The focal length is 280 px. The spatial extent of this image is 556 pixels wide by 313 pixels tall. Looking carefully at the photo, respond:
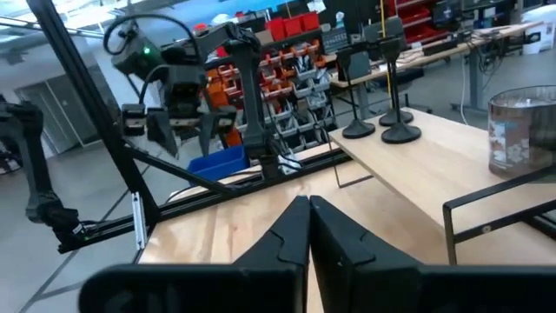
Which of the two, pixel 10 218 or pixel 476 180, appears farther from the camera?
pixel 10 218

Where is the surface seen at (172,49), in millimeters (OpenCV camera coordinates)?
(-192, -194, 499)

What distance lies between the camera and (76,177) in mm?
4301

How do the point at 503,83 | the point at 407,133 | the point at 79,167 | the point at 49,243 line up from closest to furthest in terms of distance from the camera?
the point at 407,133
the point at 49,243
the point at 503,83
the point at 79,167

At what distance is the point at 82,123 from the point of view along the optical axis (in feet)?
17.244

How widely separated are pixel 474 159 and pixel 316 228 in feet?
1.298

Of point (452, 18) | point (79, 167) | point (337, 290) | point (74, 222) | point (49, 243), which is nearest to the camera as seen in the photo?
point (337, 290)

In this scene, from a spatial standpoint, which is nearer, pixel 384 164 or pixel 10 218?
pixel 384 164

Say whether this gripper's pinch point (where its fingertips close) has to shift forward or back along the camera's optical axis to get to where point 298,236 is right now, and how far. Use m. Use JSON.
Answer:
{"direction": "back", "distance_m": 0.039}

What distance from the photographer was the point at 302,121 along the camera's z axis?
2.494 meters

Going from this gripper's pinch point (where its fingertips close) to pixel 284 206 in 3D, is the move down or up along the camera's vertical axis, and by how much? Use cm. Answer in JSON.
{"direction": "down", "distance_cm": 10.0}

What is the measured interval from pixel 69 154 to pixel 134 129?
6278 millimetres

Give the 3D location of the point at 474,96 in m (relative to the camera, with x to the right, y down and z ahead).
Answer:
(2.015, -0.646, 2.869)

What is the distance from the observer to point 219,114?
1.587ft

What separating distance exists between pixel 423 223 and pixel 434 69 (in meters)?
5.006

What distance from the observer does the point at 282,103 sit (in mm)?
2377

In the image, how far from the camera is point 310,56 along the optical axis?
227.5 cm

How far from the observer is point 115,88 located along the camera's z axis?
488.0 cm

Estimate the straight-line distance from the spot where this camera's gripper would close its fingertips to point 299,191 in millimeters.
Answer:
634

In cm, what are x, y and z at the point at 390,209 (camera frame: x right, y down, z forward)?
(22.6, 10.3, 57.2)

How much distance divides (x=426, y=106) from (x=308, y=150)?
2883mm

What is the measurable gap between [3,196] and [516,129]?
685.1 cm

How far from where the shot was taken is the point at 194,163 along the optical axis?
2634 mm

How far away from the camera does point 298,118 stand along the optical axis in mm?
2482

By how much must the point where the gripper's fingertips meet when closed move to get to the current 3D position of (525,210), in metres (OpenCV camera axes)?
(0.236, 0.034, 0.169)

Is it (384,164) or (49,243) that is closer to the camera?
(384,164)

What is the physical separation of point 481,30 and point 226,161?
265.2 cm
